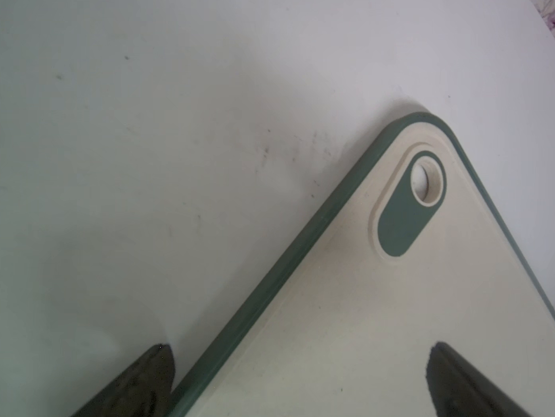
Find the depth of the spot at (x=127, y=300). [centimeters] Answer: Looks like 9.0 cm.
At which pixel can you see the board, and how far away, in centimeters? Not visible? Then just say none. Answer: (x=377, y=320), 12.2 cm
